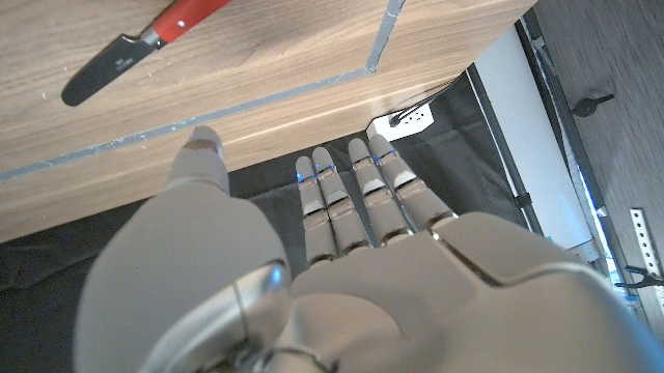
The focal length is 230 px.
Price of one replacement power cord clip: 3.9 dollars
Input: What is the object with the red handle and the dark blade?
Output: a knife
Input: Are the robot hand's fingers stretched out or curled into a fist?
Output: stretched out
Input: Estimate depth: point 490,16. Give it in centimeters.
Output: 29.4 cm, roughly.
Input: Which one is closer to the lens, point 602,30 or point 284,110, in this image?
Output: Point 284,110.
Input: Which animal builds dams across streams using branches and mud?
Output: the beaver
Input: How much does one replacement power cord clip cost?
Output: 3.9 dollars
Input: Of the two, point 78,262 and the knife at 140,46, which one is farther back?
Output: point 78,262
Input: Are the camera and point 333,87 separated by more than 73 cm? (yes/no)
Output: No
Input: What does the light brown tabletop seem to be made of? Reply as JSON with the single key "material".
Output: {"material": "wood"}
